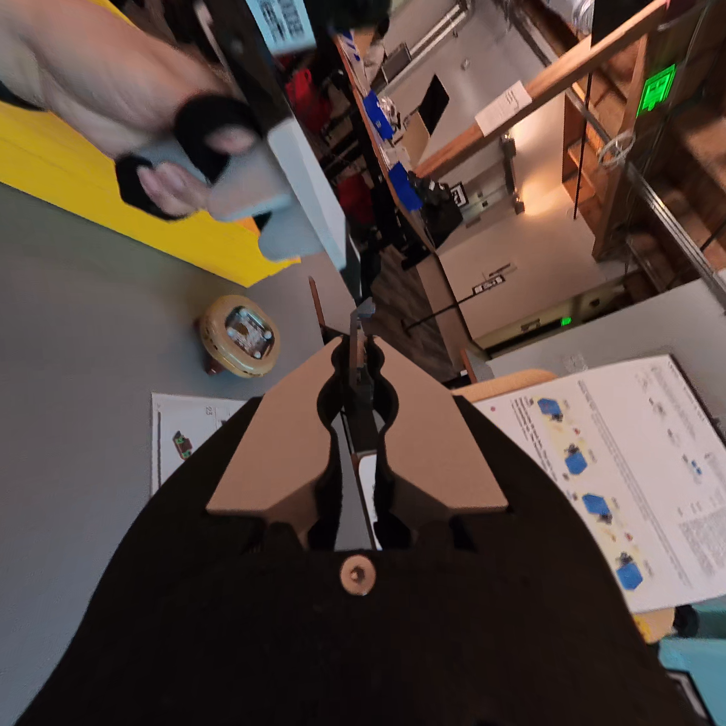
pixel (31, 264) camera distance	26 cm
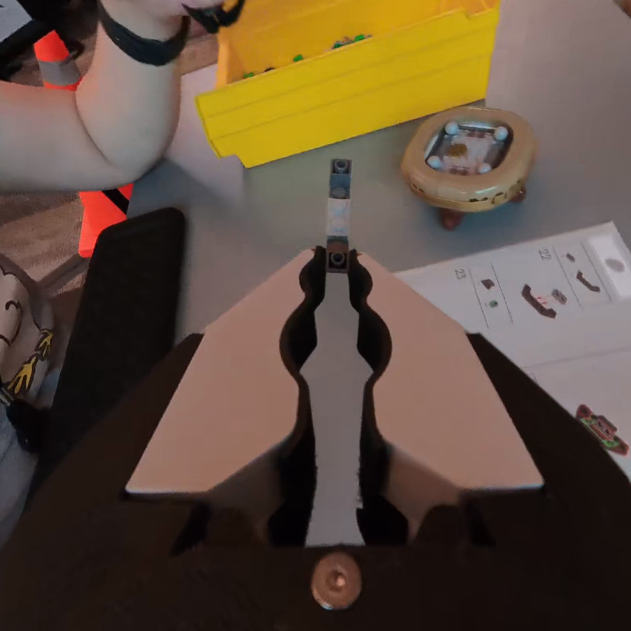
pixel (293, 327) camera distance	10 cm
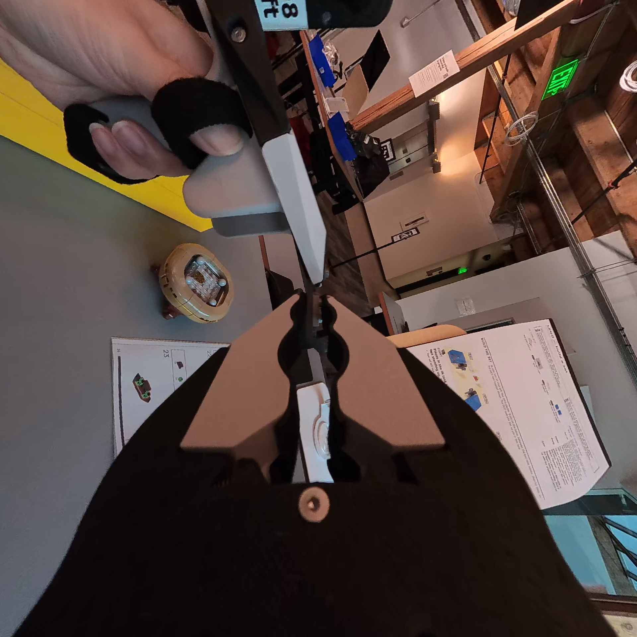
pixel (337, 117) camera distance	193 cm
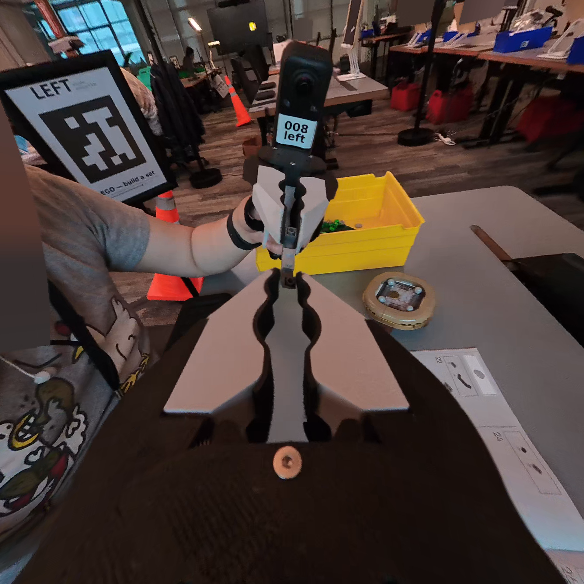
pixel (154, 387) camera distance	7 cm
